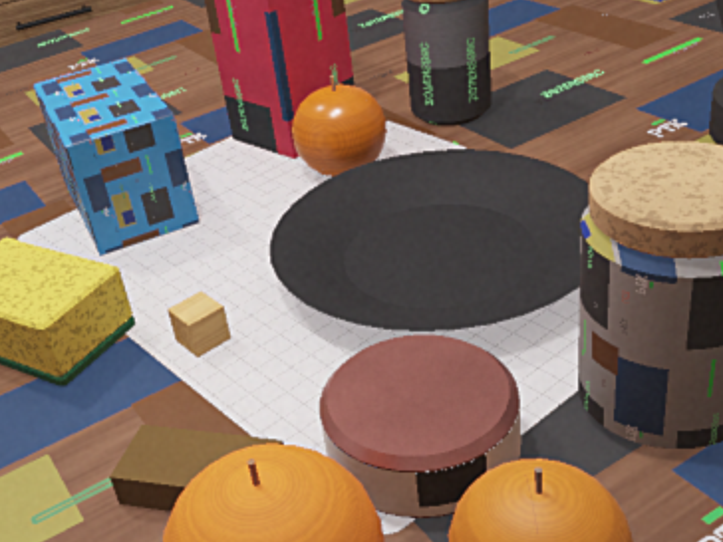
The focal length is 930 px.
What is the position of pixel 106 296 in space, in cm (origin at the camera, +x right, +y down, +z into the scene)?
(-13.8, 1.4, 49.5)

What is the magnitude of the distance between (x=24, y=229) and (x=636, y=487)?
438mm

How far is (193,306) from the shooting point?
49.1cm

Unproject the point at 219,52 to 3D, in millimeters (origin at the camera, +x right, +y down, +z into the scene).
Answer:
(-103, -158, 669)

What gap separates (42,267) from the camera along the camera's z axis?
50.7cm

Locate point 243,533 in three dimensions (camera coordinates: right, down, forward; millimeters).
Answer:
(-38, 84, 297)

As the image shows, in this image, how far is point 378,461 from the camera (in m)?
0.370

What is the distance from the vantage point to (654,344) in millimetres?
369

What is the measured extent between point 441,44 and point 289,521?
0.428 m

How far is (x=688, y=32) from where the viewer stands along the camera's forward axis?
2.559ft

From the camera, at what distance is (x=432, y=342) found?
424mm

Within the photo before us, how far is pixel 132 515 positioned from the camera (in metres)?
0.403

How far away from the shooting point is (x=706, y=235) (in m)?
0.341

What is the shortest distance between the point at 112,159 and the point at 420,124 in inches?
9.49

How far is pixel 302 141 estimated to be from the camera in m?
0.614
